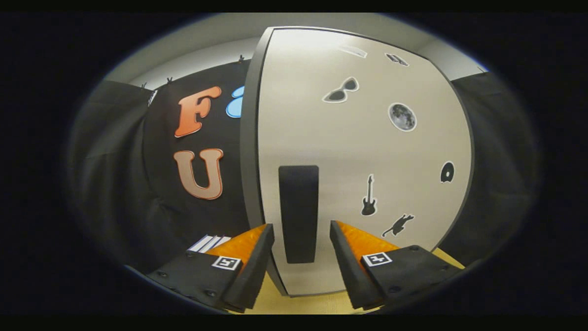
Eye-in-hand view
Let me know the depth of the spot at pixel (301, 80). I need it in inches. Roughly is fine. roughly 6 inches
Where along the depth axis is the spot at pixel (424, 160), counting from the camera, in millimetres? roughly 169 millimetres
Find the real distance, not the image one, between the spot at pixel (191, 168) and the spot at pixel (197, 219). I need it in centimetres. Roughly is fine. roughly 28 centimetres
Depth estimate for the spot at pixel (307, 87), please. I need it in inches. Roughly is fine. roughly 6 inches
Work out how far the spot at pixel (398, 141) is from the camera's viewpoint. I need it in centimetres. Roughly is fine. roughly 17 centimetres
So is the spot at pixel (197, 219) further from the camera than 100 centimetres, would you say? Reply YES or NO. NO
